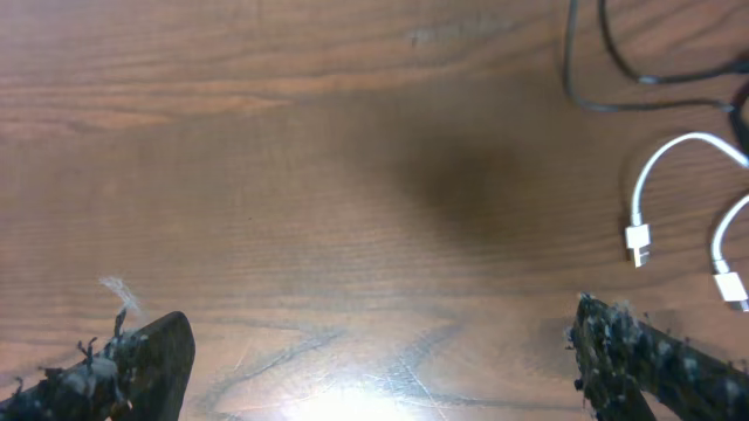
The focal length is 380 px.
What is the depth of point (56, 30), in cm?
35.8
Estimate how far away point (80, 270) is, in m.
0.30
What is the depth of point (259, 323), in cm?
27.1
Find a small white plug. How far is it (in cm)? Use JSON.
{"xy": [638, 233], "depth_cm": 24.8}
